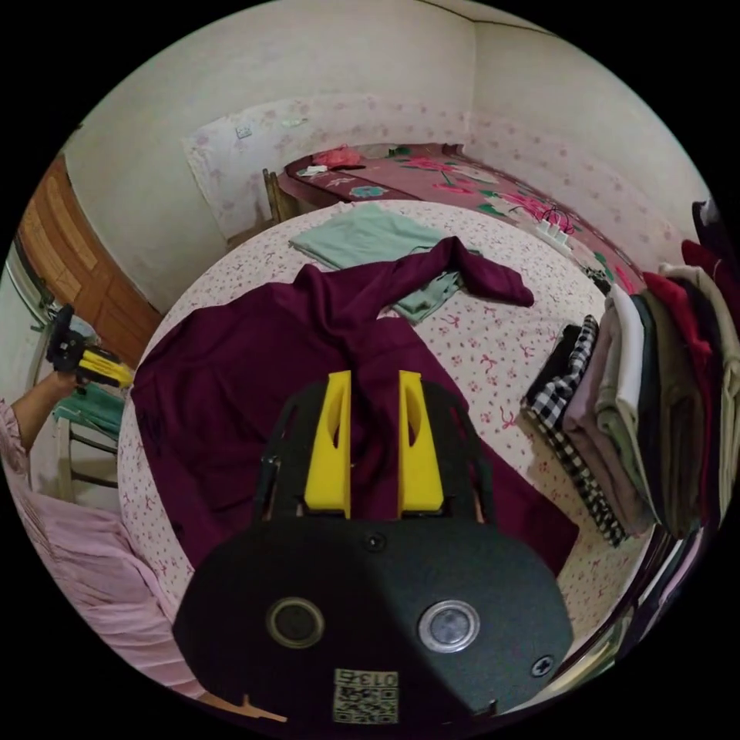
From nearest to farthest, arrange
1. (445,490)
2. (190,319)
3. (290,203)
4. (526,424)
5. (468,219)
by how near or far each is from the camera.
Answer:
(445,490) → (526,424) → (190,319) → (468,219) → (290,203)

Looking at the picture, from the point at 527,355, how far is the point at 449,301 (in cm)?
15.6

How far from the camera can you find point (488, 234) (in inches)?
17.59

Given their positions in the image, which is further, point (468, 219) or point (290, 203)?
point (290, 203)

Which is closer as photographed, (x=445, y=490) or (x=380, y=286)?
(x=445, y=490)

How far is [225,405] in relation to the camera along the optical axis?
249 mm

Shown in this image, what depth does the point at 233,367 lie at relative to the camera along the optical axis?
10.85 inches

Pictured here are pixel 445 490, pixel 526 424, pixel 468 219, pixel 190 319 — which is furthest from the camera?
pixel 468 219

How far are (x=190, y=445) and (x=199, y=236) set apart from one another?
1639mm

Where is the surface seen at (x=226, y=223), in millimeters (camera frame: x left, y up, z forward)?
(1016, 1063, 1078)

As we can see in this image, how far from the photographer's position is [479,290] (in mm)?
333

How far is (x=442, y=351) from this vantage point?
292mm

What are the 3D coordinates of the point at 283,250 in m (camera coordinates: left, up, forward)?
(0.197, 0.280, 0.412)

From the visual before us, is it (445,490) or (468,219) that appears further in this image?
(468,219)

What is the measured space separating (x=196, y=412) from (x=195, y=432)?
30 mm

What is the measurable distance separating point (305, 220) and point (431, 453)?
629 millimetres

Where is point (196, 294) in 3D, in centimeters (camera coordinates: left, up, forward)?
(39.6, 18.4, 37.1)

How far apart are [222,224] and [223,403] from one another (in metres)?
1.601

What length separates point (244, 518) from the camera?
0.576 feet

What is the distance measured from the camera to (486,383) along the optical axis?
0.884ft

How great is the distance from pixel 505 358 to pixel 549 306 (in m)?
0.207

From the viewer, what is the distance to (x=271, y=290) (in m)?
0.328

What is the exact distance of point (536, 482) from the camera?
0.209m
